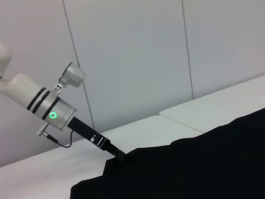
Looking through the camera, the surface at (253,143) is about 55.2 centimetres away.
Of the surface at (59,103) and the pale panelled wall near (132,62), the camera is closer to the surface at (59,103).
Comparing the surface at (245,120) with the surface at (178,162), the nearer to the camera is the surface at (178,162).
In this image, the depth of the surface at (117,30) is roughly 81.4 centimetres.
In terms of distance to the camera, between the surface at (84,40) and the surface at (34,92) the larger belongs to the surface at (84,40).
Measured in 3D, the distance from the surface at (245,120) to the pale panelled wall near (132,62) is 39.9 centimetres.
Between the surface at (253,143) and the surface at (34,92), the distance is 46.8 centimetres.
